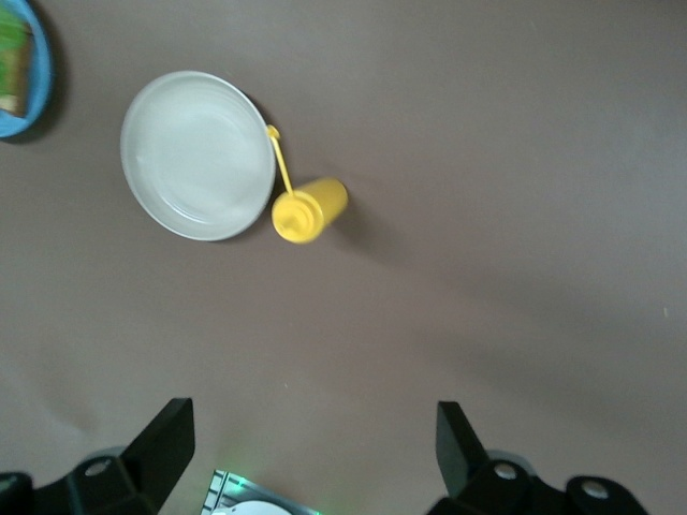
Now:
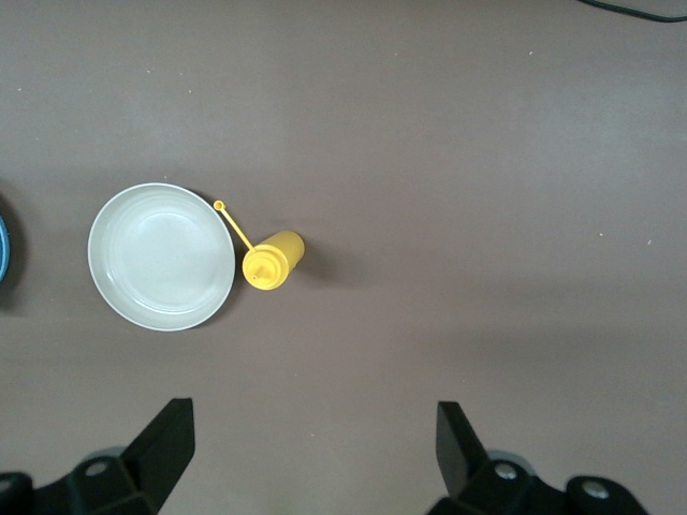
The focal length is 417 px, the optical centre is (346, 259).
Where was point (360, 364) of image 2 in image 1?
[357, 339]
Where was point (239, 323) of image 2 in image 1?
[253, 254]
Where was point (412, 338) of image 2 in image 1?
[420, 336]
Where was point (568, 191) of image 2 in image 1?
[653, 253]
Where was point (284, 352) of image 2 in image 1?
[287, 299]
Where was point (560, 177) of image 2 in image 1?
[653, 235]
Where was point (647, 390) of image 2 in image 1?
[633, 478]
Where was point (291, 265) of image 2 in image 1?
[325, 222]
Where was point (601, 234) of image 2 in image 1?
[666, 312]
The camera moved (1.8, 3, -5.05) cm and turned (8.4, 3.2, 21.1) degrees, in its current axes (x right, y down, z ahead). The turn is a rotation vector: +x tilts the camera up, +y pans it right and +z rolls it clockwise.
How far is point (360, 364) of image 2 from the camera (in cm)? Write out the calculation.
In image 1: (357, 339)
Lens distortion: small
With the camera's turn undone = (357, 339) rotated by (-8.4, -3.2, -21.1) degrees = (375, 398)
Disparity in y = 398 − 364 = 34 px
Pixels from centre = 398 − 259 = 139 px
Depth = (focal length × move down − pixels from centre × move ahead) / disparity = (417 × 3 − 139 × (-5.05)) / 34 = (1251 − (-701.95)) / 34 = 1952.95 / 34 = 57.4 cm
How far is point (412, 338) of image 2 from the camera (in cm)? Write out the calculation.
In image 1: (420, 336)
Lens distortion: small
With the camera's turn undone = (420, 336) rotated by (-8.4, -3.2, -21.1) degrees = (433, 370)
Disparity in y = 370 − 338 = 32 px
Pixels from centre = 370 − 259 = 111 px
Depth = (focal length × move down − pixels from centre × move ahead) / disparity = (417 × 3 − 111 × (-5.05)) / 32 = (1251 − (-560.55)) / 32 = 1811.55 / 32 = 56.6 cm
